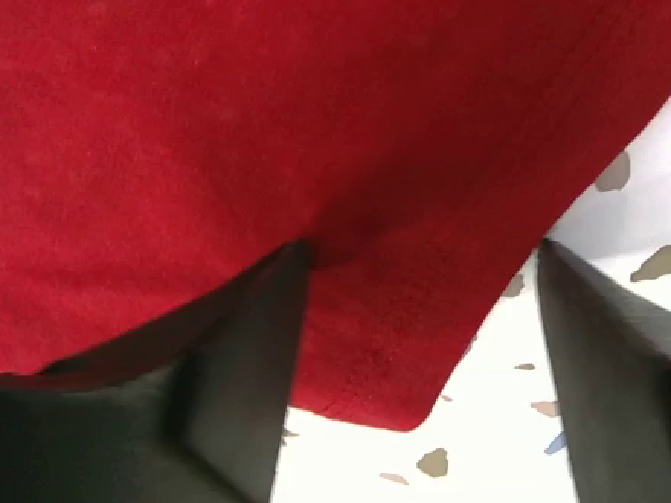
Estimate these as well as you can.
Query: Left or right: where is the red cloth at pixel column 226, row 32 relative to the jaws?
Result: left
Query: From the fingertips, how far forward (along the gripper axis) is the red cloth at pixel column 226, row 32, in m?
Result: 0.018
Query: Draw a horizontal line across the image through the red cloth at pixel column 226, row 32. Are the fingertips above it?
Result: no
